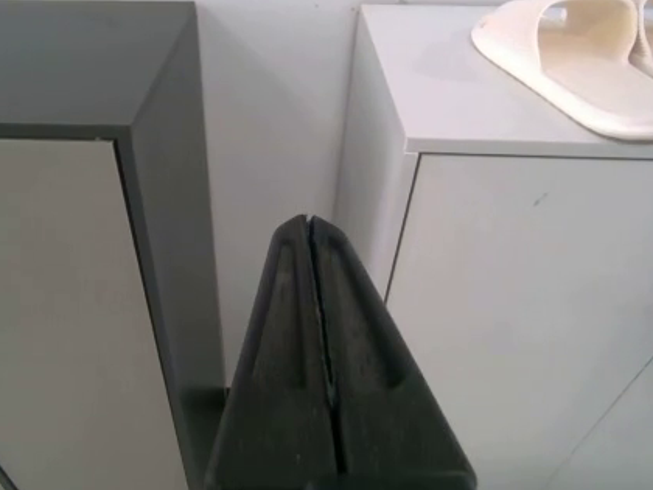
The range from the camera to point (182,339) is 50 cm.
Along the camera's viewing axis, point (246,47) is 52 cm out.
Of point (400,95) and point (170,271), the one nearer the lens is point (400,95).
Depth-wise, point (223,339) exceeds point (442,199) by 47 cm.
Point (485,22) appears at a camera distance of 41 cm.
